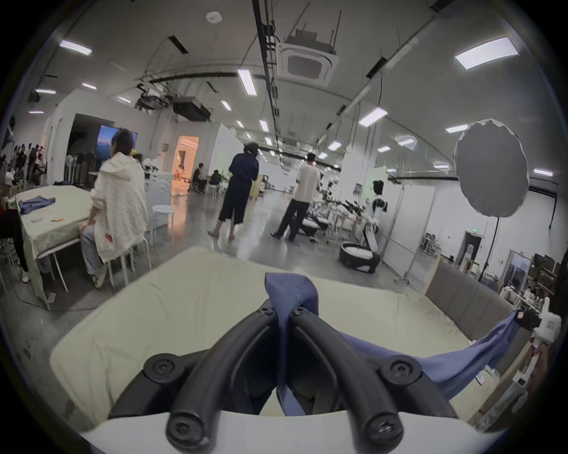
What distance is pixel <289, 80> from the camera at in m? Leave out the unit.
4.95
What distance is pixel <286, 256> from the camera at in m? Leave out the unit.
2.57
What distance is pixel <232, 181> from the camera at in m? Leave out the unit.
2.35
What distance is pixel <178, 269> from the camera at in m? Leave out the unit.
0.76
What distance is pixel <219, 184> from the camera at in m? Leave out the unit.
6.13
